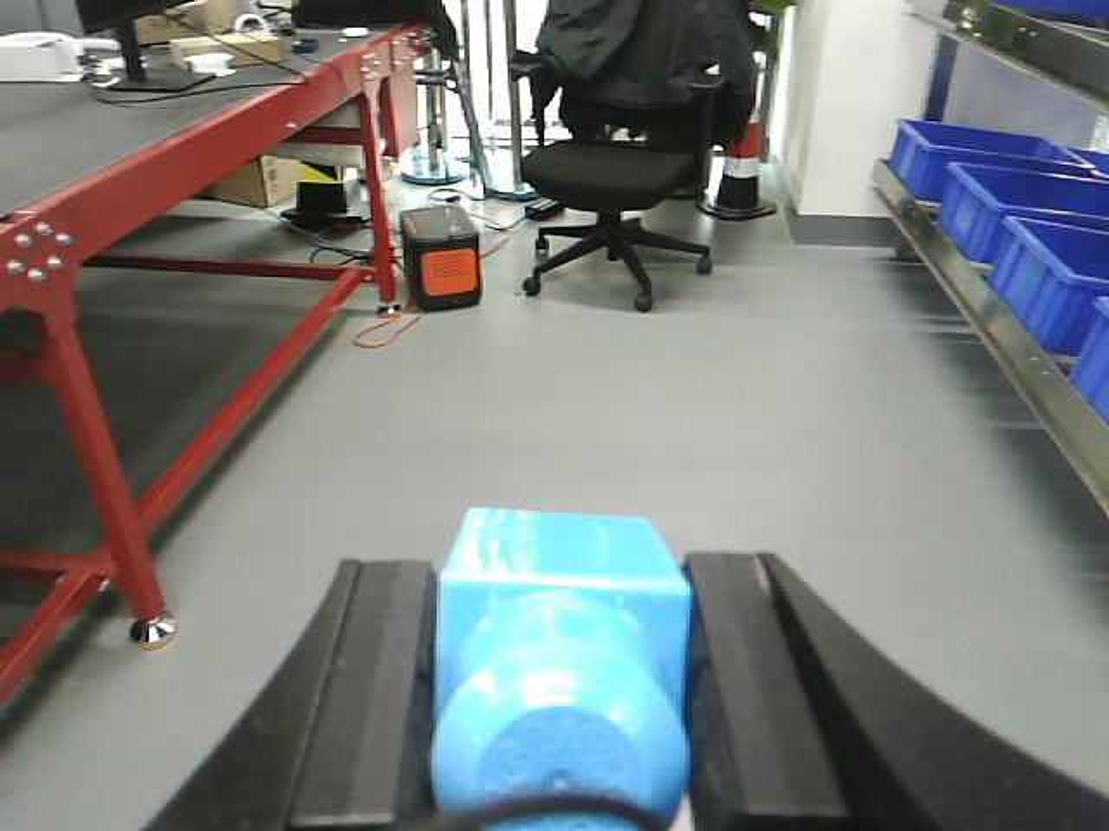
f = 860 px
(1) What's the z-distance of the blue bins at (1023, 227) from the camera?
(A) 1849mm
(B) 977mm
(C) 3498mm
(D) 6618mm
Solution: (A) 1849mm
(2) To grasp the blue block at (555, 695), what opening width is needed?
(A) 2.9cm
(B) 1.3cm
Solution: (A) 2.9cm
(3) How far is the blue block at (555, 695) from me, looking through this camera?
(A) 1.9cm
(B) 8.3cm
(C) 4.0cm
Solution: (B) 8.3cm
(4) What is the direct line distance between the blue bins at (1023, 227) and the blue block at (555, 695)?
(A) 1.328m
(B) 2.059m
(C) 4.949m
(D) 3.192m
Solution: (B) 2.059m
